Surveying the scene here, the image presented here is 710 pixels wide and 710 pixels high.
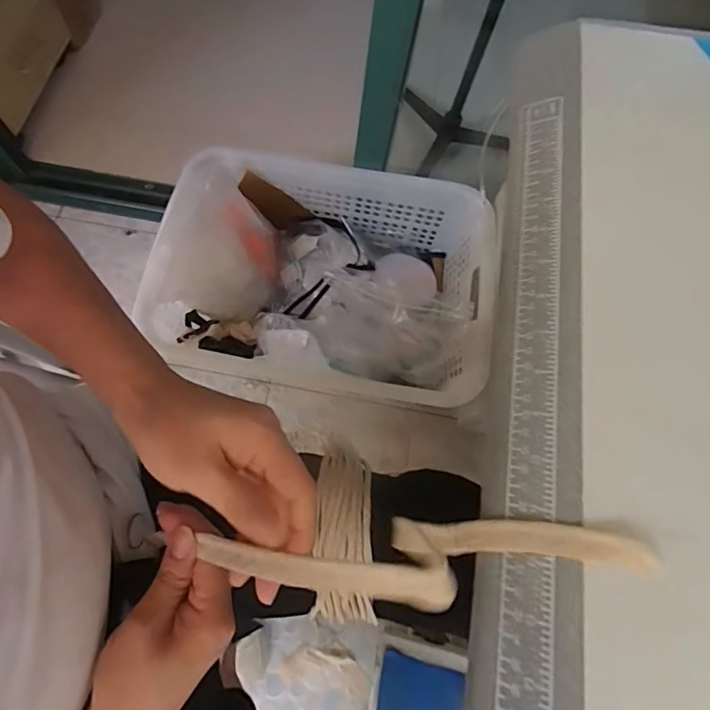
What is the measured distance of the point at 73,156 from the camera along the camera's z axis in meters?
1.357

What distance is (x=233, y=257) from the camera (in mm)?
862

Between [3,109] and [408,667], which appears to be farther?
[3,109]

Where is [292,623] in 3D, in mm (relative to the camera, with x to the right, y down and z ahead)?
(-113, 447, 923)

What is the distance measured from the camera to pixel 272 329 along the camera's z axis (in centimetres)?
82.5

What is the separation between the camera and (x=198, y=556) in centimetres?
33.8

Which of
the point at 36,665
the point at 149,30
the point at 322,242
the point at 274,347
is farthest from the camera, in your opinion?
the point at 149,30

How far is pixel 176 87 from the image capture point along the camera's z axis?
1.367m

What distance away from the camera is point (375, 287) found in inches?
39.01

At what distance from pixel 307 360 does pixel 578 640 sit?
1.972ft

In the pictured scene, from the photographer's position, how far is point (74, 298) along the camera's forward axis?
0.314 metres

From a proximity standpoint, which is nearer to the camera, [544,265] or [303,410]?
[544,265]

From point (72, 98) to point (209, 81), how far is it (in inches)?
16.62

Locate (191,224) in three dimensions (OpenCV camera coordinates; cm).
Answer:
(-29.7, -24.0, 83.6)

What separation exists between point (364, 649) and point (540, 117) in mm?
871

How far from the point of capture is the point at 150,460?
27.2 cm

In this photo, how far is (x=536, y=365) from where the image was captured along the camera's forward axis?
1.013 ft

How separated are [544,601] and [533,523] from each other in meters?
0.034

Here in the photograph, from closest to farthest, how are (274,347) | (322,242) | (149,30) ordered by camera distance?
1. (274,347)
2. (322,242)
3. (149,30)

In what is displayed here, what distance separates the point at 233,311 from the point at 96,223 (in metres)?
0.518

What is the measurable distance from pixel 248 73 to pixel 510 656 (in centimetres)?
162.5

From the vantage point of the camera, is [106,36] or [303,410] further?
[106,36]

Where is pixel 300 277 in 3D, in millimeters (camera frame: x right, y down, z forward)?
(-110, -162, 949)
